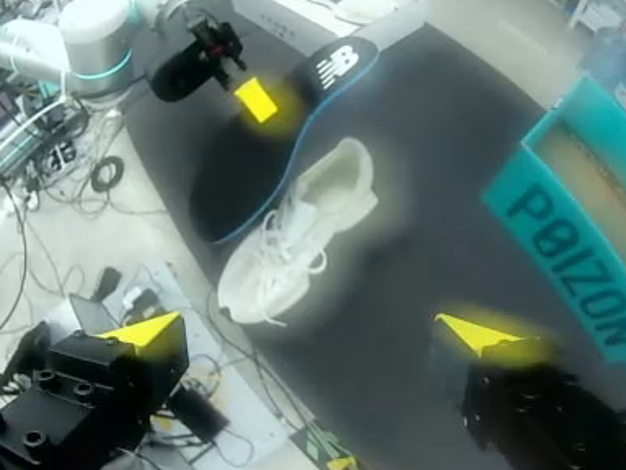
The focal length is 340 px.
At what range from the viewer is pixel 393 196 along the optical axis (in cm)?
52.6

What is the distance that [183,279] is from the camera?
124.0 centimetres

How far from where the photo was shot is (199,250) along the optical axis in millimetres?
510

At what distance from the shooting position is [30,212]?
55.36 inches

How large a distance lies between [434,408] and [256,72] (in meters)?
0.670

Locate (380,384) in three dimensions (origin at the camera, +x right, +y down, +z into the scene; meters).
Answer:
(0.091, 0.206, 0.435)

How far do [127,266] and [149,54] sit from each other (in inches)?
36.10

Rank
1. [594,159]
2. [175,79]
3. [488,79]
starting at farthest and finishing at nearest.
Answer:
[488,79] > [594,159] > [175,79]

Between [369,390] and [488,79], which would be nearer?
[369,390]

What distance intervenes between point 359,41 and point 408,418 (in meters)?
0.470

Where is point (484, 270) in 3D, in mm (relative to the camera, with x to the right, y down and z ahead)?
(261, 59, 478)

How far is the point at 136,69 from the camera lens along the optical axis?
2.187 feet

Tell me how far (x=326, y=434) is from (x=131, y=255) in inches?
40.91

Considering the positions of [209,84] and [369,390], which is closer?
[369,390]

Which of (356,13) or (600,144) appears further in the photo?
(356,13)

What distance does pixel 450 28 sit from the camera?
1.829 meters

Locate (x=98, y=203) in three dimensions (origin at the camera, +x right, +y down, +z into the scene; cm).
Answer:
(-101.5, -12.4, 140.2)

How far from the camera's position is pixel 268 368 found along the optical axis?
1.136 m

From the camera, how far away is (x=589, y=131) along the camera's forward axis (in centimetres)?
49.1

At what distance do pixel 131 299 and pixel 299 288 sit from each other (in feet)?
2.976

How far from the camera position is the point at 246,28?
27.00 inches

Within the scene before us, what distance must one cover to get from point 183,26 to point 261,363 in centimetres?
107.1

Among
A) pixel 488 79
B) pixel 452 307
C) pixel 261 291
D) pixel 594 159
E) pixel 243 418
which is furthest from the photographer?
pixel 243 418
